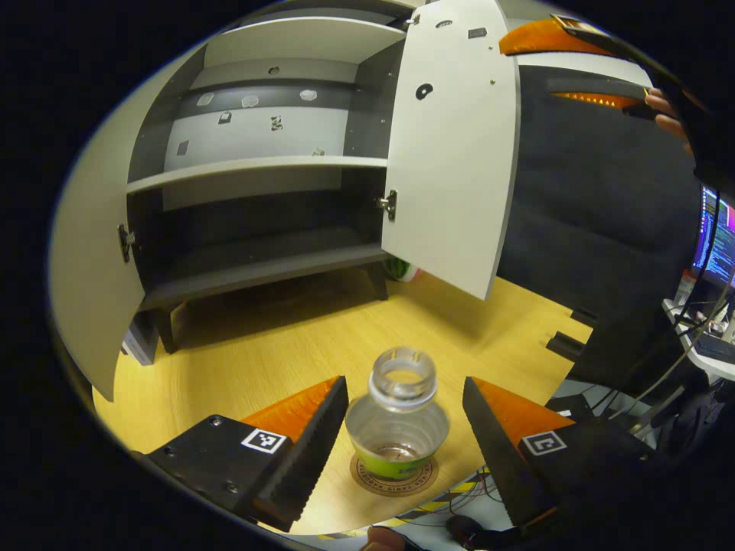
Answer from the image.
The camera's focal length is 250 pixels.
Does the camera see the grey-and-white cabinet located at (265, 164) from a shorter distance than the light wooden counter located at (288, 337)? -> Yes.
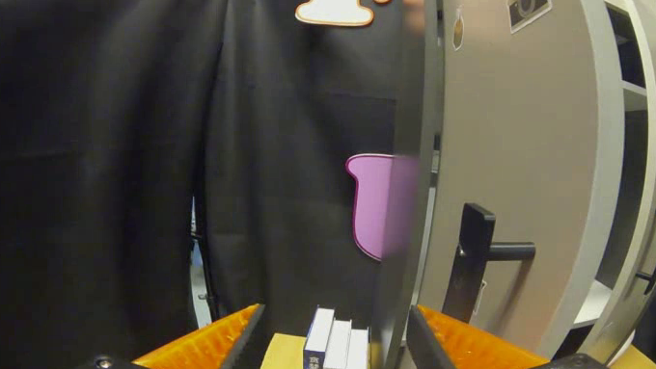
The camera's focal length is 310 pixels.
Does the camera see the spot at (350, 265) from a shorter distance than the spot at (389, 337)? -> No.
